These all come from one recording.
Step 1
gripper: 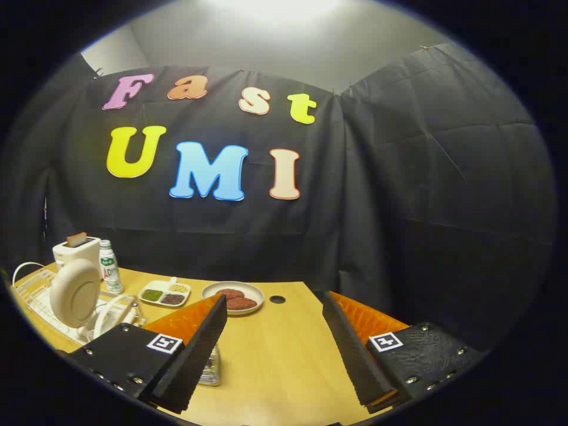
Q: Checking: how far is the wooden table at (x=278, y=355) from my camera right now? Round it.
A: 31 cm
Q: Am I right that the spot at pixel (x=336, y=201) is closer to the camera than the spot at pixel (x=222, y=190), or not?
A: no
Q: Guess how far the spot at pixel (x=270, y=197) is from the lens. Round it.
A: 97 cm
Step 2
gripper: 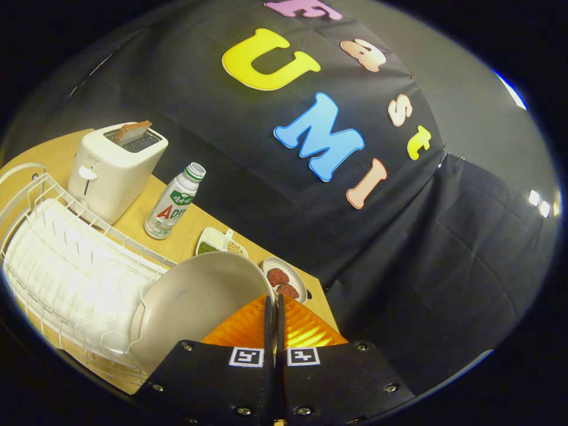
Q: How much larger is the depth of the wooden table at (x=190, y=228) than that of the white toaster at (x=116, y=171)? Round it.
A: 27 cm
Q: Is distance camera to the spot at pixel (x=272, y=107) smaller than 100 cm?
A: yes
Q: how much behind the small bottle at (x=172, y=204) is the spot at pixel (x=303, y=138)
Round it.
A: 40 cm
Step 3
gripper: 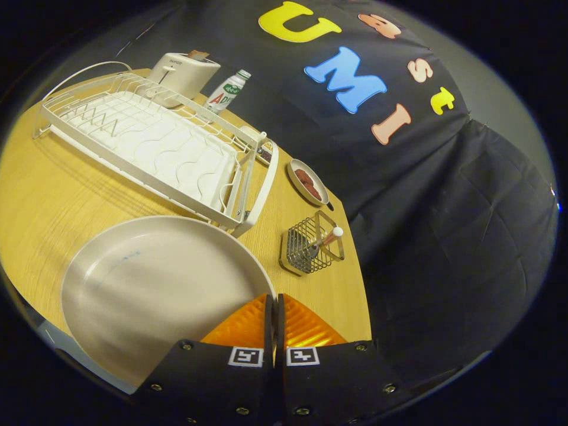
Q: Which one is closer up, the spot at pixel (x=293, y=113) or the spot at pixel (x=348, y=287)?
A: the spot at pixel (x=348, y=287)
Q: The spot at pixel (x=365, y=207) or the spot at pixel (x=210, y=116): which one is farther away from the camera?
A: the spot at pixel (x=365, y=207)
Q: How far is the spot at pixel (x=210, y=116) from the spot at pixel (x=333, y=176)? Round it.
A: 83 cm
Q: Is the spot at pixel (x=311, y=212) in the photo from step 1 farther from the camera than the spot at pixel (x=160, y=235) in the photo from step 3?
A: yes
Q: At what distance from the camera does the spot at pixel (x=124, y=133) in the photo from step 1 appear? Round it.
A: 67 cm
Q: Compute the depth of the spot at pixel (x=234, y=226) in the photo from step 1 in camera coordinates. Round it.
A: 90 cm
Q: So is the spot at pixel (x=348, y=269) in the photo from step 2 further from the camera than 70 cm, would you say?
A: yes
